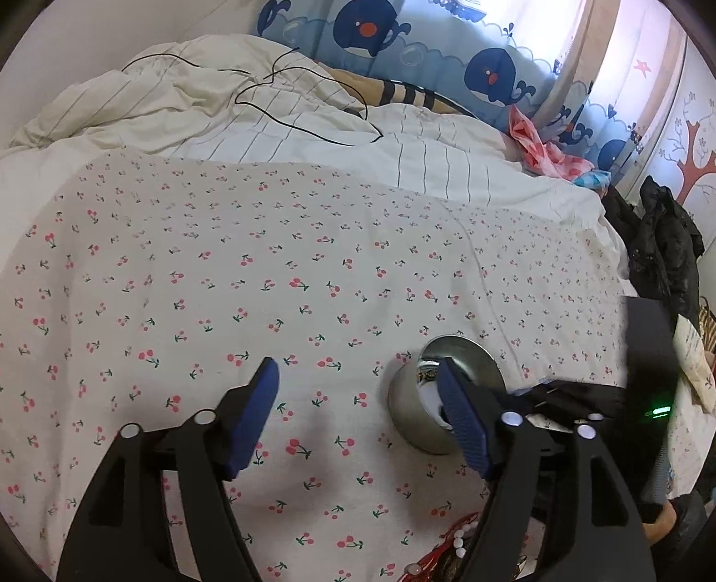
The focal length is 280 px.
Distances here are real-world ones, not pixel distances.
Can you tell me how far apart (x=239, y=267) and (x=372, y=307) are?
142 millimetres

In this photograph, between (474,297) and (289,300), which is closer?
(289,300)

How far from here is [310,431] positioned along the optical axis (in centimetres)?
19.0

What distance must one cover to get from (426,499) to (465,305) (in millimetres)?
229

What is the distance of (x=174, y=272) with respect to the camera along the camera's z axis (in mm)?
227

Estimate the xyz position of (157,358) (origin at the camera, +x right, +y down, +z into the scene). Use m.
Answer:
(-0.163, 0.055, 0.180)

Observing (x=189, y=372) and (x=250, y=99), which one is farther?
(x=250, y=99)

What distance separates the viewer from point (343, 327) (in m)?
0.262

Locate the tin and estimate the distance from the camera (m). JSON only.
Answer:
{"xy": [412, 426], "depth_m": 0.199}

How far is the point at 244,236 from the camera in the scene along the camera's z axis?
0.297 m

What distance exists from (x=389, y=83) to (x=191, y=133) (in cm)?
62.0

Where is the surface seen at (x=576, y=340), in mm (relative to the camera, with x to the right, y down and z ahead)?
(332, 75, 327)

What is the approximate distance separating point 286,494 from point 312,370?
104 mm

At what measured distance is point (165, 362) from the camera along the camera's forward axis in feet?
0.597

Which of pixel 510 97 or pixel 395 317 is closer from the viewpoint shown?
pixel 395 317

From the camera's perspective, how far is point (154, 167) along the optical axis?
1.083ft

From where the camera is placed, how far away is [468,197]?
0.536m

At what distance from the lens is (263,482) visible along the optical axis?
15.7cm
